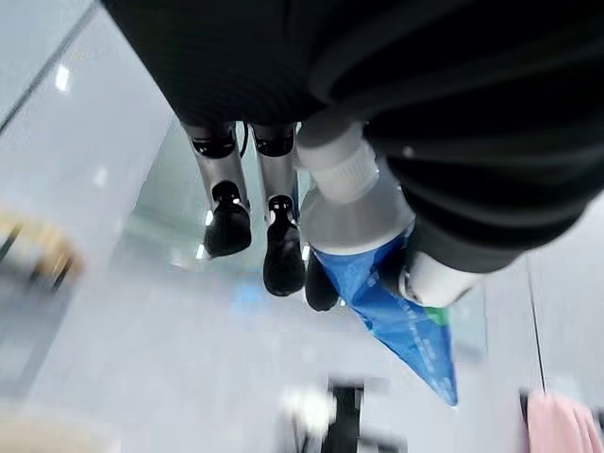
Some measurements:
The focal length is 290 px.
Question: Would you say the spot at pixel (122, 65) lies more than 20 centimetres from where the camera is? Answer yes or no.
Answer: Yes.

Question: Need the closer of the spot at pixel (432, 260) and the spot at pixel (395, 388) to the camera.
Answer: spot at pixel (432, 260)

Question: Depth to the spot at pixel (261, 161), please. Measure in centimetres. Just the number.
Answer: 15.6

Question: The spot at pixel (432, 160) closer than the spot at pixel (521, 405)? Answer yes or no.
Answer: Yes.

Question: Give me the depth of the spot at pixel (234, 208). Measure in centimetres. Just the number.
Answer: 13.9

Question: Could you tell me how far apart the spot at pixel (122, 65) and the spot at pixel (395, 388) really are, in centimetres? Just the number.
Answer: 81.9

